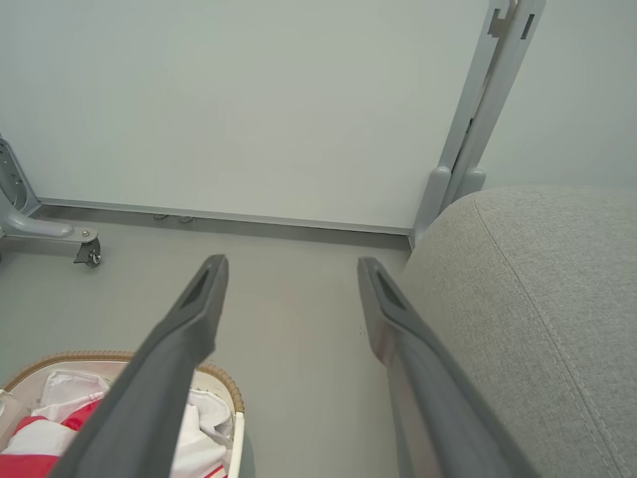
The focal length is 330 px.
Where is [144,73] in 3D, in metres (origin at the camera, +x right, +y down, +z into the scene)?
(-0.321, -0.308, 0.564)

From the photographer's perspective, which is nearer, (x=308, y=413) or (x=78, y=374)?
(x=78, y=374)

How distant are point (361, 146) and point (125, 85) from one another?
47.0 cm

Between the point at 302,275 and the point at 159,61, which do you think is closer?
the point at 159,61

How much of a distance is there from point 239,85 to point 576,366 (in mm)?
596

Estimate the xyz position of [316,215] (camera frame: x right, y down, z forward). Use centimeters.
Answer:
(-0.5, -5.4, 75.9)

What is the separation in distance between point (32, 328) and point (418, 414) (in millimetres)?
759

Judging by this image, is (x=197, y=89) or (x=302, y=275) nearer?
(x=197, y=89)

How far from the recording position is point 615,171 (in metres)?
0.68

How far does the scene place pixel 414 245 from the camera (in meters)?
0.74

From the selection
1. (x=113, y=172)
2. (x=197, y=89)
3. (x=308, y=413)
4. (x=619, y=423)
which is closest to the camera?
(x=619, y=423)

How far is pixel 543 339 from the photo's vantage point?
10.36 inches

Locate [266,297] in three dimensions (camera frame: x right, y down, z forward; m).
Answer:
(-0.109, 0.123, 0.673)

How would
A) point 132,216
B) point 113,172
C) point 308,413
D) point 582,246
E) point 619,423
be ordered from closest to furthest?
point 619,423 < point 582,246 < point 308,413 < point 113,172 < point 132,216

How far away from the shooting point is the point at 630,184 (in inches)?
27.06

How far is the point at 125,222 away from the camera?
0.82m

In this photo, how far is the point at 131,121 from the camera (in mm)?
620

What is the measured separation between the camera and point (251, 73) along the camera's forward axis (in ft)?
1.86

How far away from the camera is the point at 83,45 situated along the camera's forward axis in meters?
0.53

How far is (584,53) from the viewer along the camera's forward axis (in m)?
0.55

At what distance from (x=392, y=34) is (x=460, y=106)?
0.18m

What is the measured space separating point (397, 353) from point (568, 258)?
302 millimetres

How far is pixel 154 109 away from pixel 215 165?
6.33 inches
